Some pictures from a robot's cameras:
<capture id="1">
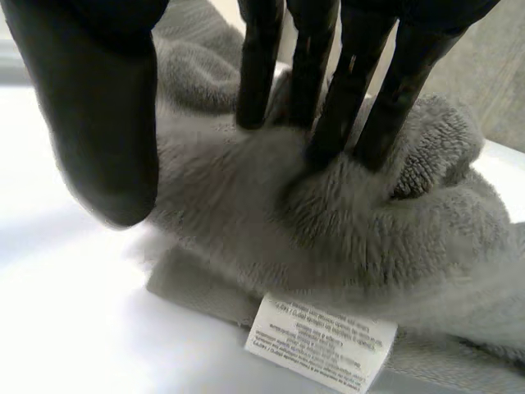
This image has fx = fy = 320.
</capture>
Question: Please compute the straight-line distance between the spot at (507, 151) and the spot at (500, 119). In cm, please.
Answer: Approximately 6.8 centimeters.

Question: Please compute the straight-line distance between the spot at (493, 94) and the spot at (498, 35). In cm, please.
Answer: It's about 10.2 centimeters.

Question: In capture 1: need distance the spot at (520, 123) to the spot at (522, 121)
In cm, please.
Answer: My estimate is 0.4 centimeters.

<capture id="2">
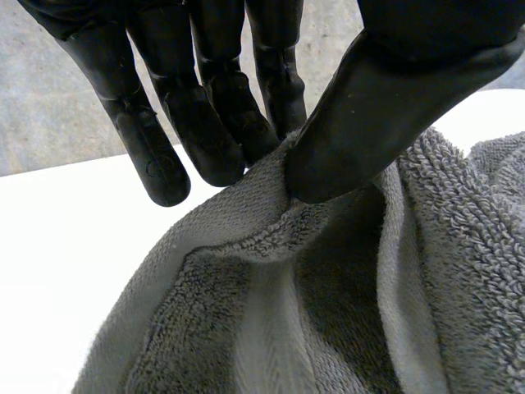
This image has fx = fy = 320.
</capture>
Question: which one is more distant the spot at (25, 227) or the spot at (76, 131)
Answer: The spot at (76, 131) sits farther back.

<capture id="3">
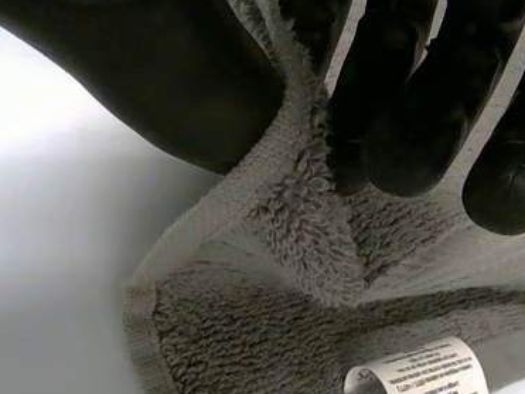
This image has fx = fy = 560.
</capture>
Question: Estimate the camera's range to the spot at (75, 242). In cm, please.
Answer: 16.8 centimeters or so.

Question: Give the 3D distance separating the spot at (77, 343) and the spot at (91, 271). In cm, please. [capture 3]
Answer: Somewhere around 2.2 centimeters.

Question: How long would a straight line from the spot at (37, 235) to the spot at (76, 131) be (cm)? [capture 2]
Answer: About 30.9 centimeters, straight-line.

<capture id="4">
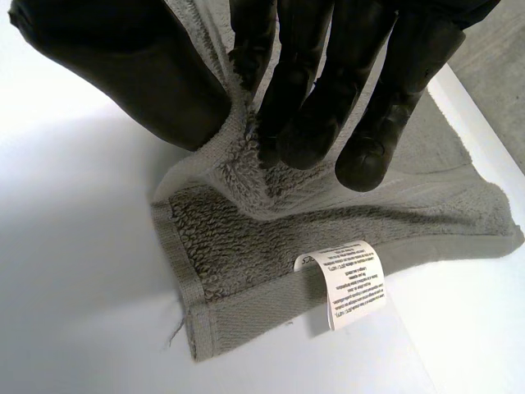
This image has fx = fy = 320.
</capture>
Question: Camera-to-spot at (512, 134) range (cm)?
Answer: Approximately 56.6 centimeters.

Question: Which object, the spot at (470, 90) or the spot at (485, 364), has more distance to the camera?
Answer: The spot at (470, 90), it's more distant.

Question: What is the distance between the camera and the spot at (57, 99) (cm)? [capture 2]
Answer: I'd say 54.9 centimeters.

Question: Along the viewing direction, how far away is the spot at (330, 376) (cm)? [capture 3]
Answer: 17.5 centimeters.

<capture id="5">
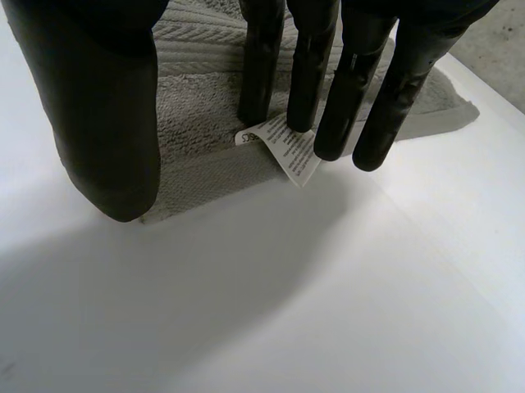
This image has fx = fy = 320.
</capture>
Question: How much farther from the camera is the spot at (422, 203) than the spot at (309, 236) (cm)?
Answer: by 4.6 centimeters

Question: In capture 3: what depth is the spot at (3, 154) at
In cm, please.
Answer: 17.7 centimeters from the camera.

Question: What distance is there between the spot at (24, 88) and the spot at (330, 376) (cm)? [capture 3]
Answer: About 13.6 centimeters apart.

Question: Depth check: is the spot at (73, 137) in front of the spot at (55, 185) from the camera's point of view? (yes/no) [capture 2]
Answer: no

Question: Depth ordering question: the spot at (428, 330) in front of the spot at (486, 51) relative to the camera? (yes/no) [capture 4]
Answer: yes

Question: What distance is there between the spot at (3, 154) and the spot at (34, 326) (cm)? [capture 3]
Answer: Straight line: 5.5 centimeters.

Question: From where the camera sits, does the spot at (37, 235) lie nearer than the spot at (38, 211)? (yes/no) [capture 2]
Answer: yes

